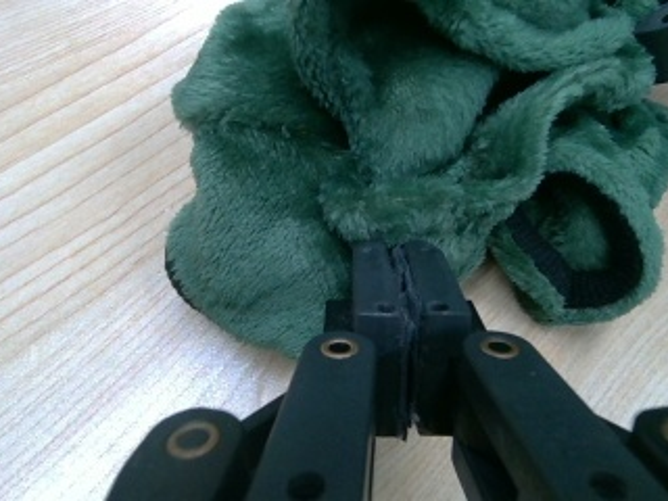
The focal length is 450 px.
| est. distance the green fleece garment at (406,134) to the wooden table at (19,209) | 12 cm |
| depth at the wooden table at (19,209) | 14 cm |
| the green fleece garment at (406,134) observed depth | 11 cm |
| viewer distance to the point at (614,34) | 12 cm |
